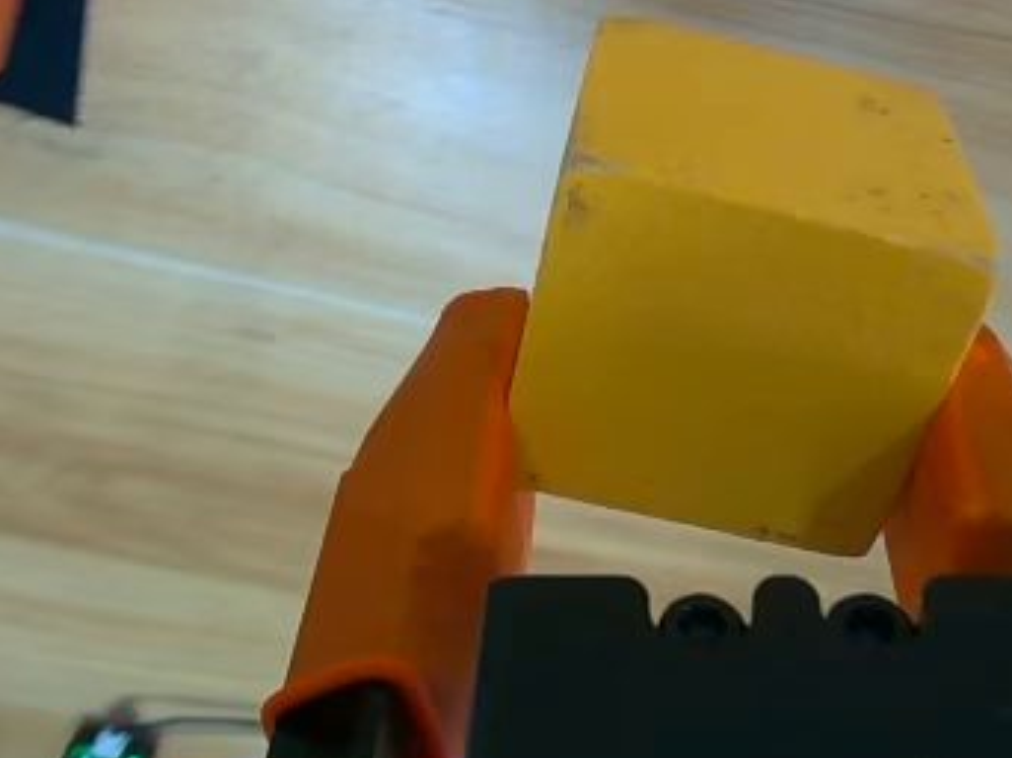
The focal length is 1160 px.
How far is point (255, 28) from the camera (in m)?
0.254
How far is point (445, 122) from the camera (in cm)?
26.5
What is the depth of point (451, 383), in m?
0.122
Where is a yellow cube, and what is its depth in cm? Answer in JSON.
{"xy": [767, 270], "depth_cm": 11.0}
